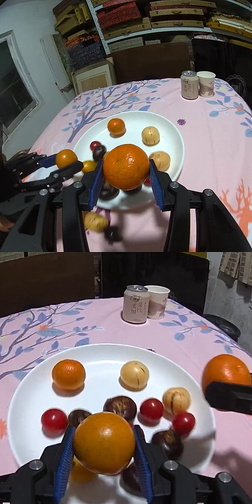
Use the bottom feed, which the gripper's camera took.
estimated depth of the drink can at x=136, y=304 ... 16 inches
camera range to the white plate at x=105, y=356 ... 12 inches
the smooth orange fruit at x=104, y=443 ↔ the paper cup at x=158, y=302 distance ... 18 inches
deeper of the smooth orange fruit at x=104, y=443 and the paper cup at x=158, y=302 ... the paper cup
